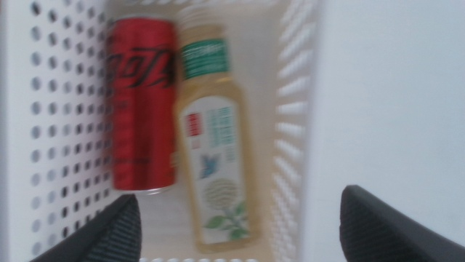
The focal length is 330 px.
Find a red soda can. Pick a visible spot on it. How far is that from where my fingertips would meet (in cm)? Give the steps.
Where the fingertips would meet: pixel (243, 217), depth ≈ 11.9 cm
Red soda can: pixel (142, 109), depth ≈ 24.4 cm
Ahead = object depth − fingertip depth = 24.4 − 11.9 = 12.5 cm
Right of the fingertips ≈ -7.1 cm
Down from the fingertips ≈ -4.7 cm
Distance = √(ahead² + right² + down²) = √(12.5² + (-7.1)² + (-4.7)²) = 15.1 cm
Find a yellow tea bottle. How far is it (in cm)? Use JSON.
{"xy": [215, 152], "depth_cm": 24.3}
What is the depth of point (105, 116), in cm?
27.0
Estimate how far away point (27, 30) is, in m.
0.178
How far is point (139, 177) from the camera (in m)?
0.244
